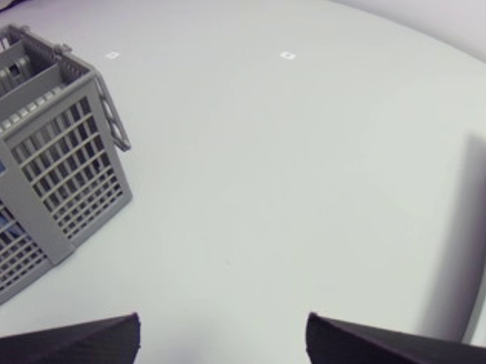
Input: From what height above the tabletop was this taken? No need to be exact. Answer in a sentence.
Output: The camera is at 21 cm.
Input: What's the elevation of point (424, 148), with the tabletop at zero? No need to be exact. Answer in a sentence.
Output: It's 0 cm up.
